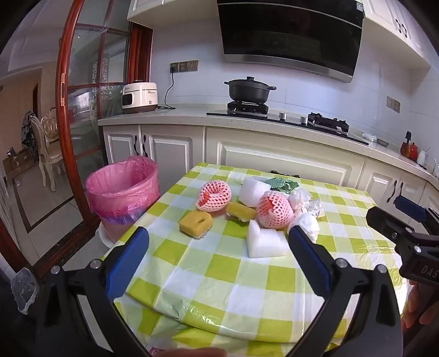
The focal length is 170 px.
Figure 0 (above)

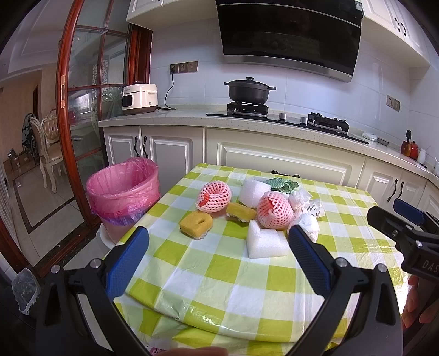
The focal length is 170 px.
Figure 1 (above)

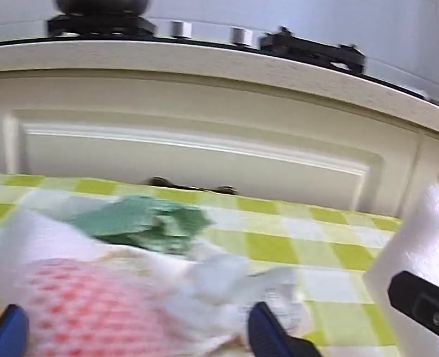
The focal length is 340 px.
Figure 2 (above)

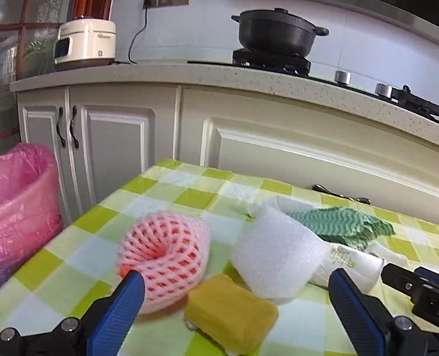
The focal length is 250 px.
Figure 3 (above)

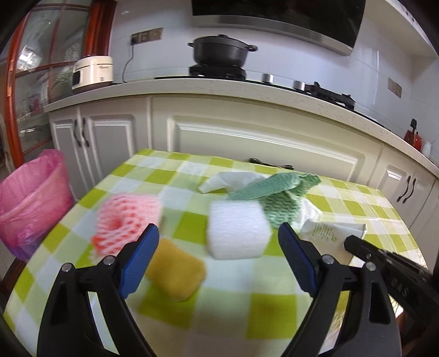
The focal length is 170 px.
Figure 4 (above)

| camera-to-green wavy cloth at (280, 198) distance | 10 in. |
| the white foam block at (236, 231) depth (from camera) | 7 in. |
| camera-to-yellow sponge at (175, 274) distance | 6 in. |
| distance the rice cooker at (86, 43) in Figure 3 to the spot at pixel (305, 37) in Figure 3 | 31 in. |
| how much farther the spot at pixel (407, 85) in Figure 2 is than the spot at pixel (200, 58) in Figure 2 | 24 in. |
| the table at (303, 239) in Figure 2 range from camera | 16 in. |
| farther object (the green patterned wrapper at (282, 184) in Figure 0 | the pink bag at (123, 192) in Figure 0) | The green patterned wrapper. |
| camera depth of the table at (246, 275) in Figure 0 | 11 in. |
